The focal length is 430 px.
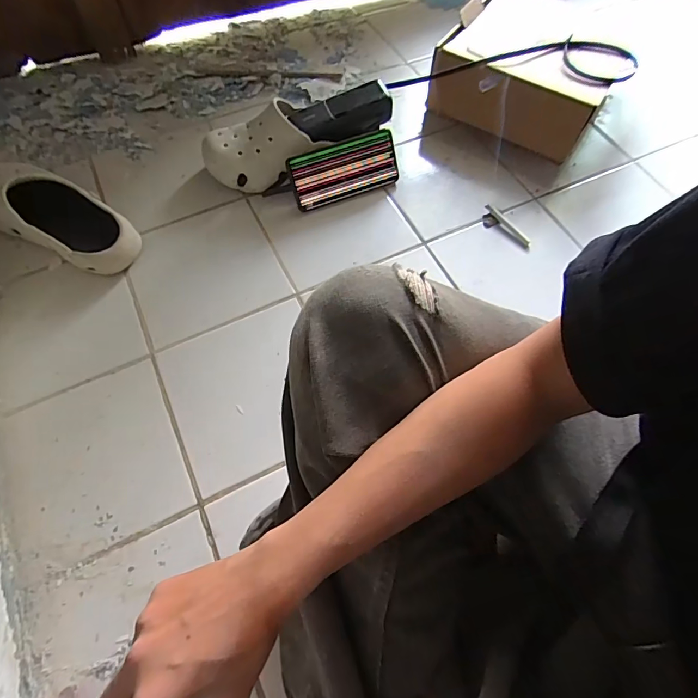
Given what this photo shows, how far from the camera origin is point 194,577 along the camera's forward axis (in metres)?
0.266

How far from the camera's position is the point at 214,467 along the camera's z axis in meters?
0.492

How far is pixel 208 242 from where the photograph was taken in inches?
24.79

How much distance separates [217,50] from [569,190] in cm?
71.5

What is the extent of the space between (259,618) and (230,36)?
1.028 meters

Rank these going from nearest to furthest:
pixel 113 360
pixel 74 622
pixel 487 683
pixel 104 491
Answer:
pixel 487 683, pixel 74 622, pixel 104 491, pixel 113 360

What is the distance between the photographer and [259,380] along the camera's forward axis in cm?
53.3

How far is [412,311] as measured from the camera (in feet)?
1.021

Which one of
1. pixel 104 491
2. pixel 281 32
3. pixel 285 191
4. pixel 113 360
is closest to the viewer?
pixel 104 491

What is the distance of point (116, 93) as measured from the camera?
77.2 centimetres

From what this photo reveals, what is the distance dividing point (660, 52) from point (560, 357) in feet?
3.610

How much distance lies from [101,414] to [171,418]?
0.269 feet

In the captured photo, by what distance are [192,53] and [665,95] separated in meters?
0.994

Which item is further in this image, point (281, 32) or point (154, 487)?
point (281, 32)

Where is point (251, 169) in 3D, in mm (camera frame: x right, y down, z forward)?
(-145, -268, 641)

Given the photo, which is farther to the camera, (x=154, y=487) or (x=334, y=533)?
(x=154, y=487)

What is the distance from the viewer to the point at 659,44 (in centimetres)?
95.7

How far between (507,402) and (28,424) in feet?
1.765

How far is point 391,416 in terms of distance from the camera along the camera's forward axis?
304 mm

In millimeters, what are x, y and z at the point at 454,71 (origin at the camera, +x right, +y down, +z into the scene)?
(161, -424, 657)

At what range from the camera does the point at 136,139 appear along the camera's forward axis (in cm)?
72.6

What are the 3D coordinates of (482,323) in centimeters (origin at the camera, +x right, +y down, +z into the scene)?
(10.3, -2.0, 33.2)

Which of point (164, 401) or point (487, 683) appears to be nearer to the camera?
point (487, 683)
